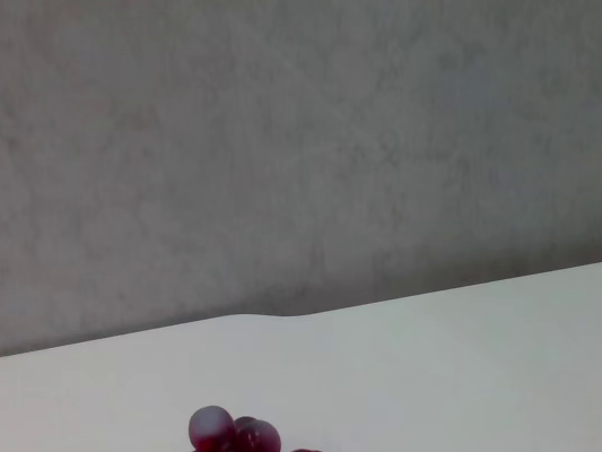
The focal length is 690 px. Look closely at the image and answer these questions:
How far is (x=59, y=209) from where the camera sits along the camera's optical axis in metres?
0.475

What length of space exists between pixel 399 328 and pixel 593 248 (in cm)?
20.0

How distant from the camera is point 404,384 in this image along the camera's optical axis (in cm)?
39.0

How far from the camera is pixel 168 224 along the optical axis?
49.1 cm

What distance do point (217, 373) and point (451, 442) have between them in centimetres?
15.6

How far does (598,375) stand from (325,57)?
0.262 metres

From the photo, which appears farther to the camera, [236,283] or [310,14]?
[236,283]

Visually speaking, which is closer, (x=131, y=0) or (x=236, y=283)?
(x=131, y=0)

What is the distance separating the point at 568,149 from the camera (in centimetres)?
52.4

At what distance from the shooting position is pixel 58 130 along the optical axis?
460mm

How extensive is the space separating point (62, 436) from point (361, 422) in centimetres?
16.6

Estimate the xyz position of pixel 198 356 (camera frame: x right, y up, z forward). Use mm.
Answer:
(-68, -86, 454)

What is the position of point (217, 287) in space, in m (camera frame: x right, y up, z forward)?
(-0.062, -0.046, 0.512)

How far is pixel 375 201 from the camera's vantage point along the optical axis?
1.675 feet

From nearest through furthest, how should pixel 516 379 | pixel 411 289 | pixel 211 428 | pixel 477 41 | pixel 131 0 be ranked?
pixel 211 428 < pixel 516 379 < pixel 131 0 < pixel 477 41 < pixel 411 289

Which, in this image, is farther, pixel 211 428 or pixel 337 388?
pixel 337 388

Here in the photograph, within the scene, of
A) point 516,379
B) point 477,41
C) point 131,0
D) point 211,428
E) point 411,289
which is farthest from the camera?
point 411,289

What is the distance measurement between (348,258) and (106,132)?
0.197 metres

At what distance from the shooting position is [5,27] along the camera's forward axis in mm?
437

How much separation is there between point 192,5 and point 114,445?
10.86 inches

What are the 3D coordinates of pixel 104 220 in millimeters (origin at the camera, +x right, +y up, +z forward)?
(-138, 4, 483)

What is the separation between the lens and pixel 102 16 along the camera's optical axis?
17.48 inches

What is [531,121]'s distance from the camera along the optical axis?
51.2 centimetres
